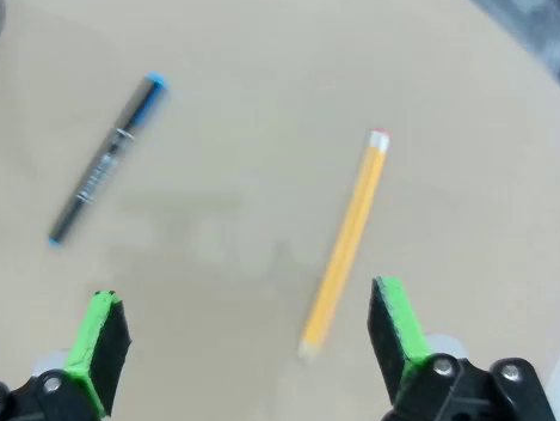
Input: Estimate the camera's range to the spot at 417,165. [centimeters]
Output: 33.1
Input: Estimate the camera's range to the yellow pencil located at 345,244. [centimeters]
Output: 31.2
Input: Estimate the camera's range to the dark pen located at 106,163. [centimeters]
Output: 26.9
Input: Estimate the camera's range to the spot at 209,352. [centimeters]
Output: 28.5
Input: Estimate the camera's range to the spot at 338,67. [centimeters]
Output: 31.6
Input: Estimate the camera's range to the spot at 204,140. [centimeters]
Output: 28.8
